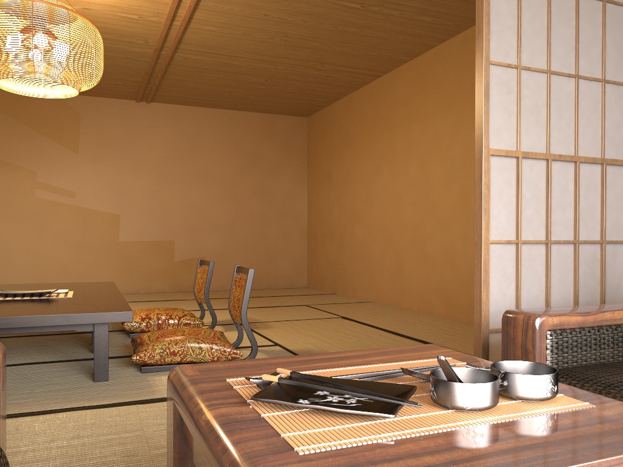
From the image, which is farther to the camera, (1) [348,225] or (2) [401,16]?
(1) [348,225]

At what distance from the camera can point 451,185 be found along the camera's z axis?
15.7ft

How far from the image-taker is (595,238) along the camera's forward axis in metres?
3.31

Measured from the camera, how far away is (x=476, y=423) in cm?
61

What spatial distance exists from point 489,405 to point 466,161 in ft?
13.8

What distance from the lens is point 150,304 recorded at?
586cm

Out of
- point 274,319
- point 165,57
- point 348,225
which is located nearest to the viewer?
point 274,319

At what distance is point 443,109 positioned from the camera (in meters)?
4.89

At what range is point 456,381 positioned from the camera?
2.11 ft

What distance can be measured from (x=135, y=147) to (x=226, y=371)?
262 inches

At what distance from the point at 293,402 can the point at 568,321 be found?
0.96m

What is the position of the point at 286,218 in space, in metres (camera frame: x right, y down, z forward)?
(-0.36, -0.37, 7.79)

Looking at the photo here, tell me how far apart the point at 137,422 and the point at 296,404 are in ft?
5.47

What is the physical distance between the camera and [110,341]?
3.72 m

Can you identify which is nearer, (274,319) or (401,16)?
(401,16)

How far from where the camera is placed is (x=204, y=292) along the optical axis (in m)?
4.04

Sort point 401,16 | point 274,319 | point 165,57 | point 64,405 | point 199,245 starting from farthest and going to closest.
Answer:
point 199,245 → point 165,57 → point 274,319 → point 401,16 → point 64,405

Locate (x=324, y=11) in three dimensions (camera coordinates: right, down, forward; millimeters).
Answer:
(103, -1827, 4239)

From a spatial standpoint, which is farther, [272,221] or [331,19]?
[272,221]

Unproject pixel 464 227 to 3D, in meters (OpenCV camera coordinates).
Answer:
(1.31, -0.15, 4.62)

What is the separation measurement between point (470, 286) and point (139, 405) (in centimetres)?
308

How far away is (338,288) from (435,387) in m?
6.29

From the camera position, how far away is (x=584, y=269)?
11.0 feet
